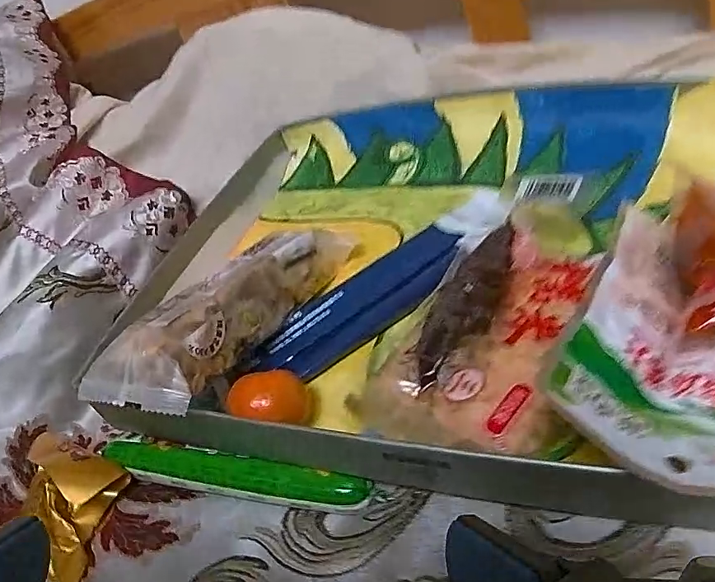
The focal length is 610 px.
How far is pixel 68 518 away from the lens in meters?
0.245

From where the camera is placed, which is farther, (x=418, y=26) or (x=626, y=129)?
(x=418, y=26)

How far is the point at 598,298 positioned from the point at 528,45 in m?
0.280

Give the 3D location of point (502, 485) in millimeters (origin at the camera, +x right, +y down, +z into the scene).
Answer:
(49, 61, 190)

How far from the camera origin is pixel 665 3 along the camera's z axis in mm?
390

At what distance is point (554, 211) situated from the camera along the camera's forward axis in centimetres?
26.1

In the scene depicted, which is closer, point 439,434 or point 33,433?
point 439,434

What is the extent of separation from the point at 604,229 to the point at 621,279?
3.34 inches

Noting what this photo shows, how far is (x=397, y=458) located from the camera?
0.658 ft

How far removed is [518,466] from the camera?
6.95 inches

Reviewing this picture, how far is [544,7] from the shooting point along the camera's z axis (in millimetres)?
425

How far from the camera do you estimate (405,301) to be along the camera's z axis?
28.6 centimetres

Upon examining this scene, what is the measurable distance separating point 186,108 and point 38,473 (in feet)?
0.963

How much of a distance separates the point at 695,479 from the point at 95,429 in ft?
0.944

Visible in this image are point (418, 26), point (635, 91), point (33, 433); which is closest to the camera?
point (33, 433)

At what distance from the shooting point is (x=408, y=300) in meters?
0.287

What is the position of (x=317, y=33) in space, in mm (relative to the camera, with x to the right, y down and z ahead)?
(-23, -192, 430)

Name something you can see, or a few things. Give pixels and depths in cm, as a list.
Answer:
- tray (365, 456): 20.8 cm
- orange fruit (270, 398): 23.6 cm
- gold pouch (77, 513): 24.8 cm
